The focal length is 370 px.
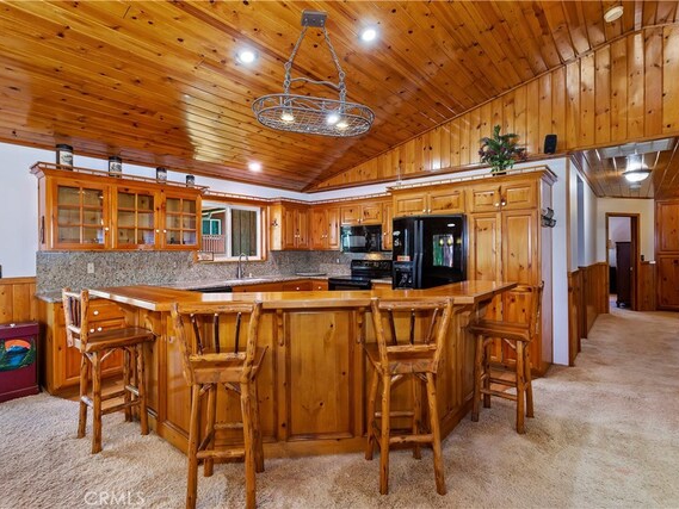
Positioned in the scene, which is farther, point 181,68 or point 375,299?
point 181,68

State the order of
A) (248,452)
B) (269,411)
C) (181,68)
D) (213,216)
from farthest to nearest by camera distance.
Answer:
(213,216), (181,68), (269,411), (248,452)

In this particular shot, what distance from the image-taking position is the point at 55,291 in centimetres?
386

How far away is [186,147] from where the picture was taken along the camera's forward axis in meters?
4.39

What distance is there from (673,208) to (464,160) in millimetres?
6067

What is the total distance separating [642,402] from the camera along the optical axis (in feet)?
10.8

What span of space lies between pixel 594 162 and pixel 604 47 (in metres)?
1.49

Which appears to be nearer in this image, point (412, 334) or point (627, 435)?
point (412, 334)

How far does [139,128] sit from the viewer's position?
3852 millimetres

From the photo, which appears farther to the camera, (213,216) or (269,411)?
(213,216)

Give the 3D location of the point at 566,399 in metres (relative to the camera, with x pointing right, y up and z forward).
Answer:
(2.04, -1.31, 3.35)

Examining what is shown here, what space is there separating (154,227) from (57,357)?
164cm

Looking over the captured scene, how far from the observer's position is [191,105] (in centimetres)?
367

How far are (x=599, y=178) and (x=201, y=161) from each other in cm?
614

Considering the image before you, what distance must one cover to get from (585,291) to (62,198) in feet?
22.5

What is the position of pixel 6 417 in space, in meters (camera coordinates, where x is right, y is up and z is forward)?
(-2.72, -1.33, 3.03)

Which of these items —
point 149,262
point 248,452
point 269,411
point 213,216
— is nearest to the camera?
point 248,452

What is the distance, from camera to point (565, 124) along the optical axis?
4.27 meters

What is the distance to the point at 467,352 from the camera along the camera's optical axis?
2.98 meters

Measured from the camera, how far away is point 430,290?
2.71m

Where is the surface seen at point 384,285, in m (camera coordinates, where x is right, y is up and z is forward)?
(0.64, -0.44, 5.27)

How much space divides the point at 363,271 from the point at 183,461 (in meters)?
3.85

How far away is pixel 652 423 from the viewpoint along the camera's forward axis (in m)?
2.88
